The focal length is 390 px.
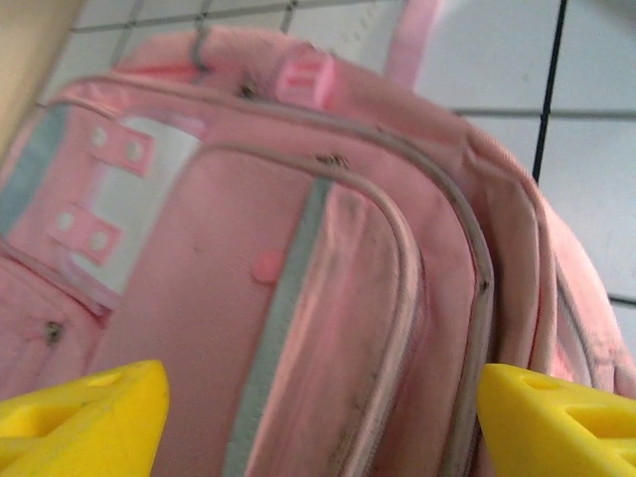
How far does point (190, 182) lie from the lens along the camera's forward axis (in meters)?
0.205

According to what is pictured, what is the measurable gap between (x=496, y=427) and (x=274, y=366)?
3.02 inches

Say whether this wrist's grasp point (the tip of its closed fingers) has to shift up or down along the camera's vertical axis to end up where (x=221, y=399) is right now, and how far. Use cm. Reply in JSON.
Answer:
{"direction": "down", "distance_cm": 3.3}

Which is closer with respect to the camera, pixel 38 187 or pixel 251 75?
pixel 251 75

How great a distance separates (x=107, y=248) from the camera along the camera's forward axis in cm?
23.1

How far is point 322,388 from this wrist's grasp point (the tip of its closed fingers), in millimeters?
47

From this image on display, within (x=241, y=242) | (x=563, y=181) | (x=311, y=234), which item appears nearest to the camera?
(x=311, y=234)

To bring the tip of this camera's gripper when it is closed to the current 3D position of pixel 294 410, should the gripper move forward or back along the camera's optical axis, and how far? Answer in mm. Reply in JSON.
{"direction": "forward", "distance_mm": 43}

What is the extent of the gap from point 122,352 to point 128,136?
0.431 ft

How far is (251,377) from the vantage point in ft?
0.475

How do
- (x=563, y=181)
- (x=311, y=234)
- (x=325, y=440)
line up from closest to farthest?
(x=325, y=440) → (x=311, y=234) → (x=563, y=181)

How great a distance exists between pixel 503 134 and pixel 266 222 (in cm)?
15.1

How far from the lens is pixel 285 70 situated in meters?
0.229

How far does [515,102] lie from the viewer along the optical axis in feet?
0.761

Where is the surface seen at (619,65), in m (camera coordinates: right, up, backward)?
(0.168, 0.097, -0.216)

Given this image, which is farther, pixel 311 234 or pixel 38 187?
pixel 38 187

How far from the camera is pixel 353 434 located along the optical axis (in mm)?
127

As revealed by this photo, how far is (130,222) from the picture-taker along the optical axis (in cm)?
22.9

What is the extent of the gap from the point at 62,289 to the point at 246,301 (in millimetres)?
145

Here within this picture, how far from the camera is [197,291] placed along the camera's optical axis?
0.613 ft

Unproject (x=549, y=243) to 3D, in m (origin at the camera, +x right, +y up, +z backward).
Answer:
(0.076, -0.001, -0.126)

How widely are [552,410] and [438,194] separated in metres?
0.102

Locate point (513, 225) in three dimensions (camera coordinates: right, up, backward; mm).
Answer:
(69, 5, -136)

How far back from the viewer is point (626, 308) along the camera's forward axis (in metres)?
0.183

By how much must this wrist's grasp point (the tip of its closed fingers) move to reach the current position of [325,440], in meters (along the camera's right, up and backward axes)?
(0.002, -0.033, -0.037)

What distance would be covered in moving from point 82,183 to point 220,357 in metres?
0.171

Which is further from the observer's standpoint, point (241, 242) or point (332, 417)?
point (241, 242)
